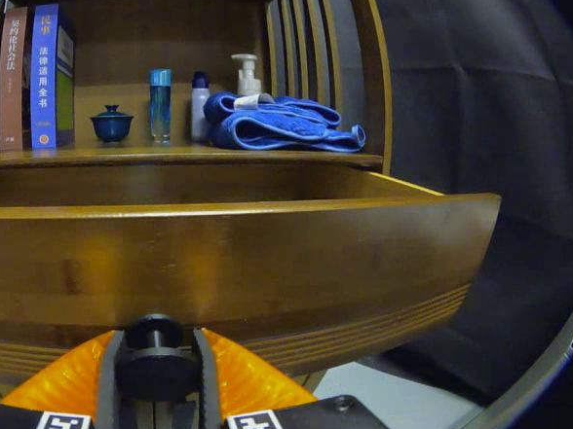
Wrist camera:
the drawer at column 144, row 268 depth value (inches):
4.4
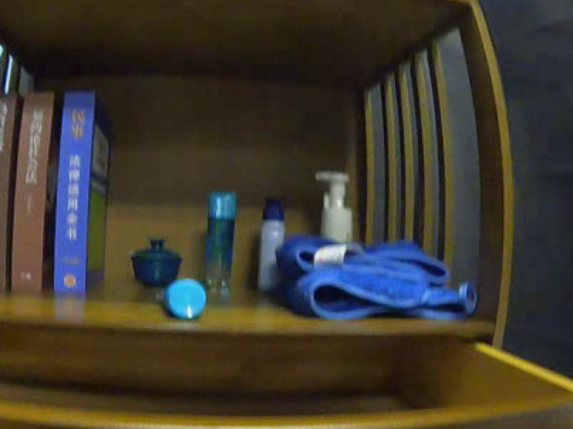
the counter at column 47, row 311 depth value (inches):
13.3
